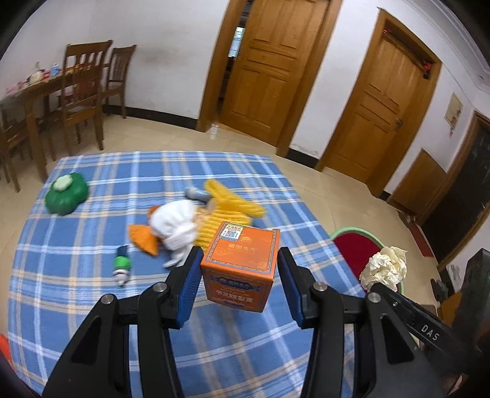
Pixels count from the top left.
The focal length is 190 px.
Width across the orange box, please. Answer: Somewhere near 4.2 cm.
